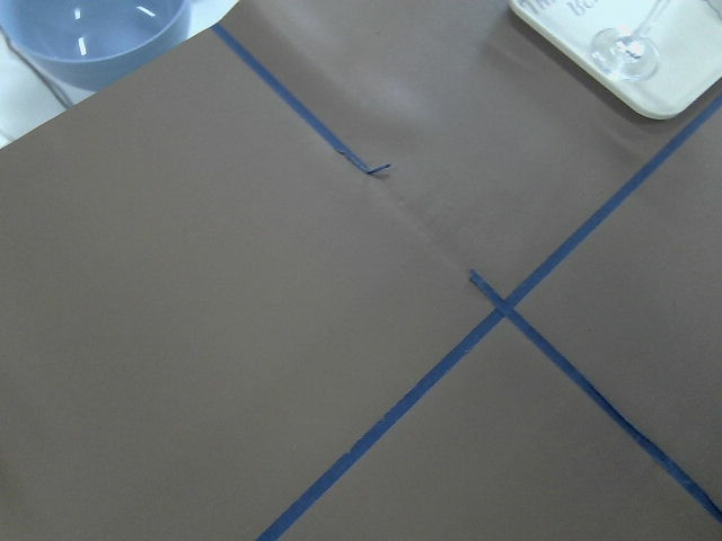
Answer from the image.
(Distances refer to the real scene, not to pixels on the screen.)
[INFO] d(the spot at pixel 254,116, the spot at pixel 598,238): 0.329 meters
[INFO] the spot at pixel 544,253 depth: 0.448 meters
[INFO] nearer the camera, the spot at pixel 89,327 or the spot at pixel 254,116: The spot at pixel 89,327
